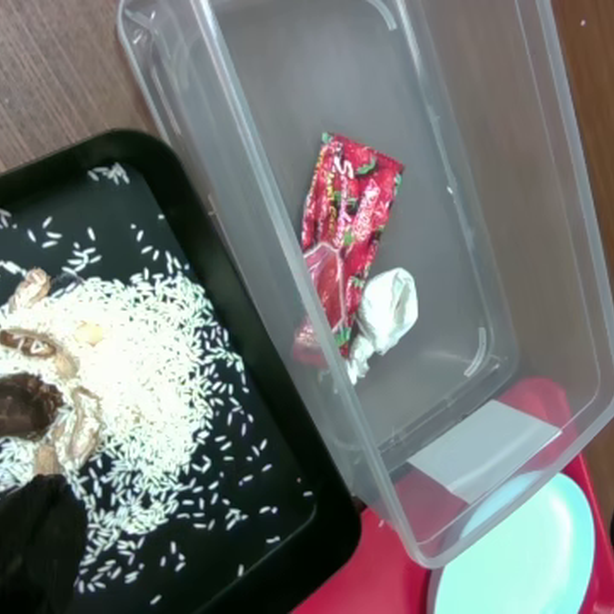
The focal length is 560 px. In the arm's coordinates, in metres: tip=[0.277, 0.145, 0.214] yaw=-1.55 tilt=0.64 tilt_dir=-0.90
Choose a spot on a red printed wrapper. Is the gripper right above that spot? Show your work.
Red printed wrapper: at (357, 173)
Spot straight below the gripper: (128, 338)
Gap right in the image ≈ 0.130 m
Gap up in the image ≈ 0.093 m
Image right, in the arm's axes = (cos(yaw), sin(yaw)) = (cos(-1.55), sin(-1.55)) = (0.021, -1.000)
Image up, in the arm's axes = (-sin(yaw), cos(yaw)) = (1.000, 0.021)
Move = gap right * image right + gap up * image up = 0.130 * (0.021, -1.000) + 0.093 * (1.000, 0.021) = (0.096, -0.128) m
Goal = tip + move = (0.277, 0.145) + (0.096, -0.128) = (0.373, 0.017) m
Distance to move = sqrt(0.096^2 + (-0.128)^2) = 0.160 m
Lined up (within 0.02 m)? 0.160 >= 0.02, so no
